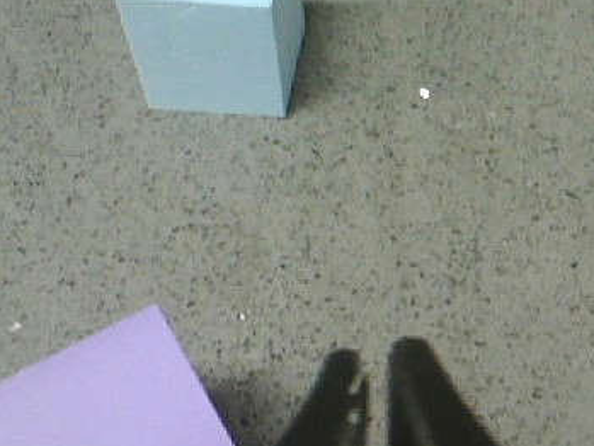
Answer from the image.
- Of the two, pixel column 19, row 0 and pixel column 477, row 140, which is closest to the camera? Reply in plain English.
- Should be pixel column 477, row 140.
- camera to pixel column 113, row 361 distance pls
Reply in plain English.
- It's about 228 millimeters away.
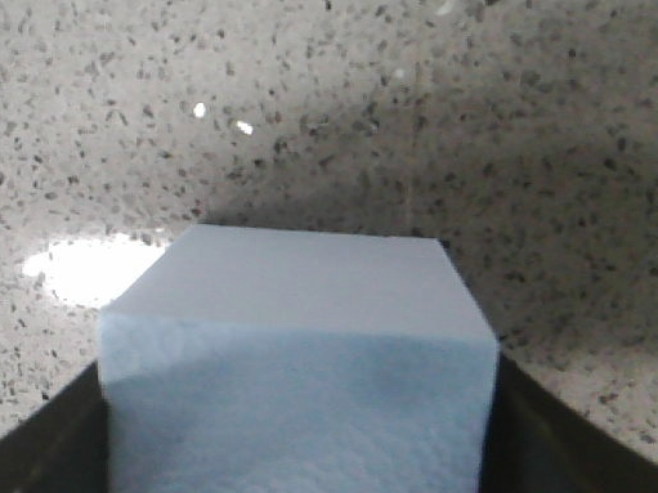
- camera to pixel column 210, row 45 distance pls
Reply in plain English.
- It's about 144 millimeters away.
